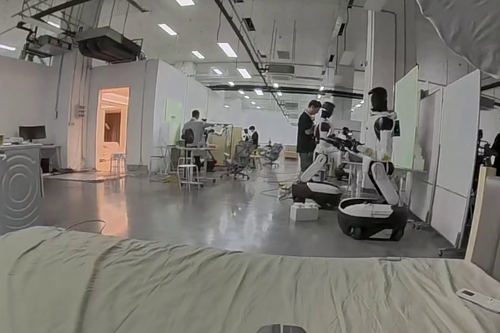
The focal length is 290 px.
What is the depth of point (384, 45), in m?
5.322
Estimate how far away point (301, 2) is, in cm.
578.2
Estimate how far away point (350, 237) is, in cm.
287.1
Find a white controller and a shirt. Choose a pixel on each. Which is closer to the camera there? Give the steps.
White controller: pixel (491, 303), depth: about 64.2 cm
Shirt: pixel (306, 142), depth: about 456.8 cm
Compare the depths: 64.2 < 456.8
Closer: white controller
